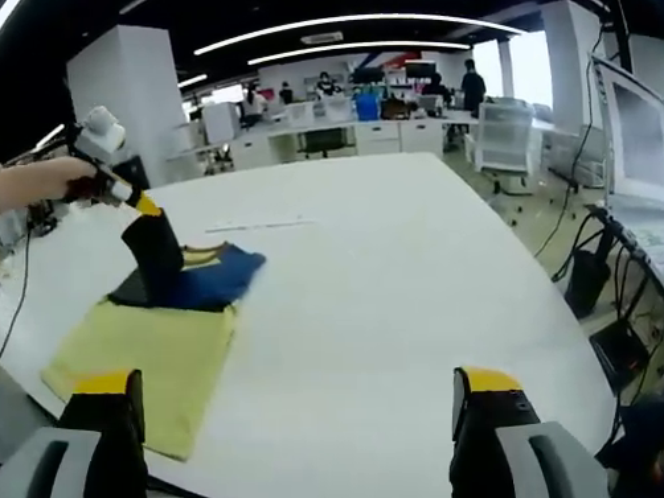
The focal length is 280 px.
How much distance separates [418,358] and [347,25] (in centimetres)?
677.7

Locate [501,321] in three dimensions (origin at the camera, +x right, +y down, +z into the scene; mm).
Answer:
(236, 97, 325)

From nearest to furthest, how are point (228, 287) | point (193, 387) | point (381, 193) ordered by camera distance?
point (193, 387), point (228, 287), point (381, 193)

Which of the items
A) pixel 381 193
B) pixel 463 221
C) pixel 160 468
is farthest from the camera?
pixel 381 193

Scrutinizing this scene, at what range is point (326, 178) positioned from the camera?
92.8 centimetres

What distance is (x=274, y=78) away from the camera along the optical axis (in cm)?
598.0

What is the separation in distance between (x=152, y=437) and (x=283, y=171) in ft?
3.392

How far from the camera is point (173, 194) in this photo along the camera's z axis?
1.076 meters

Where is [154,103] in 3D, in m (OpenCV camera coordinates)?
(-2.014, -1.729, 2.458)

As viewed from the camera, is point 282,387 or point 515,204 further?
point 515,204

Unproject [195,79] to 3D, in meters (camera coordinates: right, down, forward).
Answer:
(-3.176, -4.154, 5.286)

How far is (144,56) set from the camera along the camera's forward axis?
2.149 m

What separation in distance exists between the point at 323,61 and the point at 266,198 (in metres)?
6.677

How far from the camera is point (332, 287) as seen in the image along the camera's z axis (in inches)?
17.29

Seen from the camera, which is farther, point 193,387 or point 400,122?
point 400,122

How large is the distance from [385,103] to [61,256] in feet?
8.415

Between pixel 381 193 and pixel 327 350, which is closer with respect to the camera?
pixel 327 350

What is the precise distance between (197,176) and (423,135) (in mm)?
2775

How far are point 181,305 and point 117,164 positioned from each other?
117.99 inches

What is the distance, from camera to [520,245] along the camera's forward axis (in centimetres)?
46.5

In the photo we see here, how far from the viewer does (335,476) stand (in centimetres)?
19.4

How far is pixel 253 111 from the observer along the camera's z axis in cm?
436.7

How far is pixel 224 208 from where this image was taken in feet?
2.684
